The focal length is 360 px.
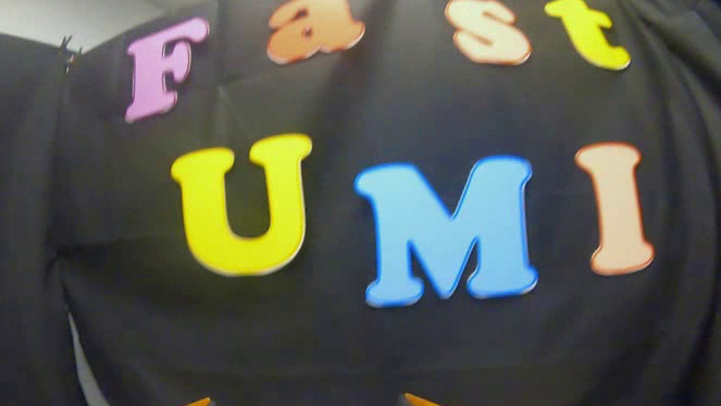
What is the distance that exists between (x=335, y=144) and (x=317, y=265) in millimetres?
285

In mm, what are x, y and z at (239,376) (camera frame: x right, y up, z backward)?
(-275, -455, -699)

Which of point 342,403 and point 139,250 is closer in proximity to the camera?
point 342,403

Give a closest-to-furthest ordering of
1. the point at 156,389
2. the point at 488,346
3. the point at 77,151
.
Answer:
the point at 488,346, the point at 156,389, the point at 77,151

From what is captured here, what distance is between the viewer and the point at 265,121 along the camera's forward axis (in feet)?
2.477

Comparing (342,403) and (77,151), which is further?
(77,151)

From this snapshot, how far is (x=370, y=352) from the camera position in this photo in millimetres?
667

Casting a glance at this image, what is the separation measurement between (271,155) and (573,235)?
0.654m

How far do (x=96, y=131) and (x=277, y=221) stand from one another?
2.230ft

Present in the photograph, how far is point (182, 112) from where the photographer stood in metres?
0.790

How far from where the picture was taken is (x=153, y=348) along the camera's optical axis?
73.4 centimetres

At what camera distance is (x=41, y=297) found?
70.1cm

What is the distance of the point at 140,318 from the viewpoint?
748 mm

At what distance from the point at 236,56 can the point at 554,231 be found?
0.839 meters

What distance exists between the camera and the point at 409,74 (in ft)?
2.346

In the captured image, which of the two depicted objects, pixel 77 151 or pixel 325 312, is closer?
pixel 325 312

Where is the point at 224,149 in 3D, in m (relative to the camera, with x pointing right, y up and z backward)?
(-0.300, 0.148, -0.762)

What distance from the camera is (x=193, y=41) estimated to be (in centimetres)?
81.4

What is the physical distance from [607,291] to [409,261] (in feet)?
1.470

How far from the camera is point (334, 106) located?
28.85 inches

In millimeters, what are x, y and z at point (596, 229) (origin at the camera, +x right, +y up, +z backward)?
(494, -33, -626)

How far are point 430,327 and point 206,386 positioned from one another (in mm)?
574

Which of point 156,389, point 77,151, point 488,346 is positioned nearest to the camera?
point 488,346
